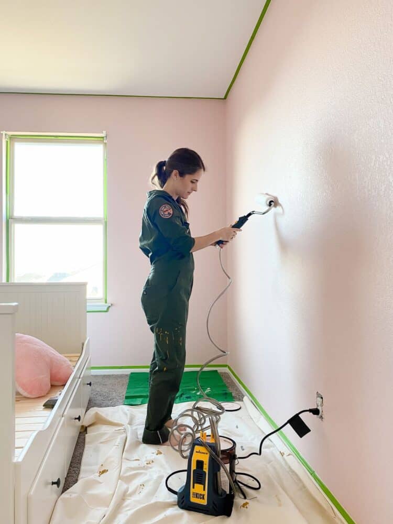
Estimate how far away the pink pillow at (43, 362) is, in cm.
187.7
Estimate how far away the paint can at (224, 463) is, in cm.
147.5
